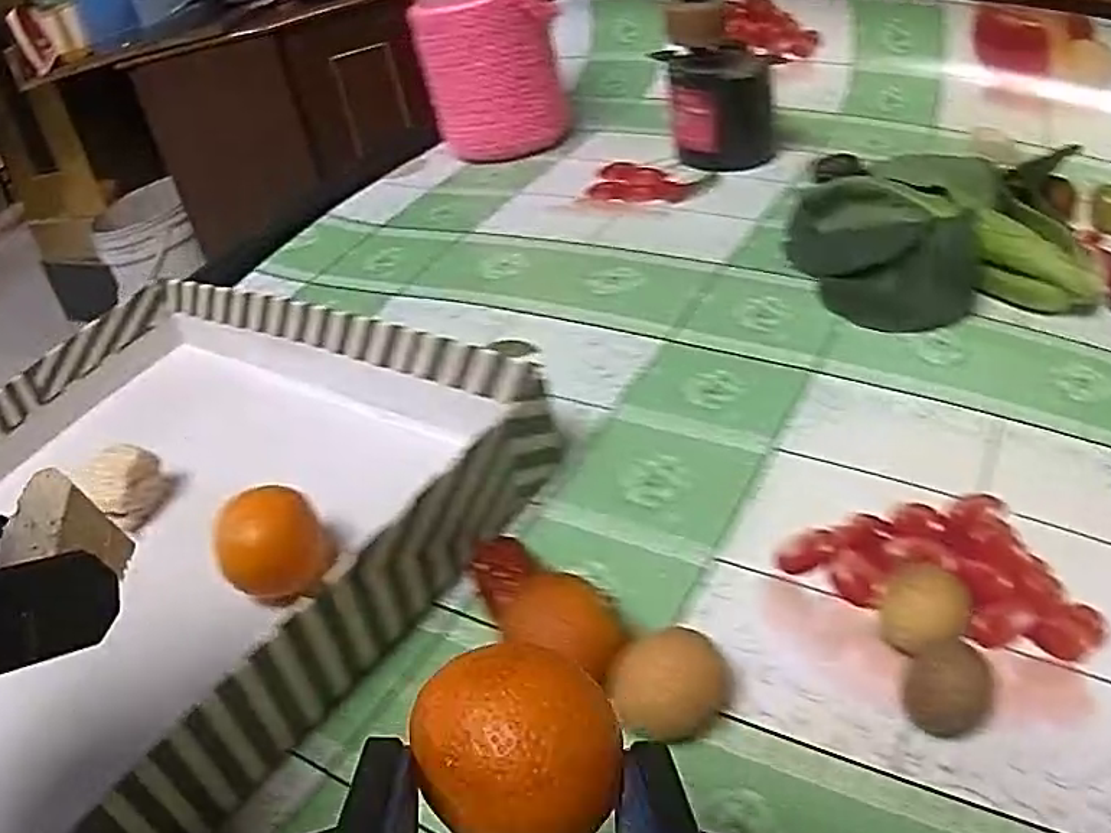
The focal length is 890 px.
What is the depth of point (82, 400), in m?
0.366
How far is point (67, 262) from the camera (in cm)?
214.1
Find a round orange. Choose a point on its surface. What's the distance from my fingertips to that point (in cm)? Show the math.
Where the fingertips would meet: pixel (516, 781), depth ≈ 12.9 cm
Round orange: pixel (561, 615), depth ≈ 20.9 cm
Forward = object depth − fingertip depth = 20.9 − 12.9 = 8.0 cm
Right of the fingertips ≈ 1.1 cm
Down from the fingertips ≈ -1.8 cm
Total distance = √(forward² + right² + down²) = √(8.0² + 1.1² + (-1.8)²) = 8.3 cm
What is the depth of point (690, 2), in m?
0.388
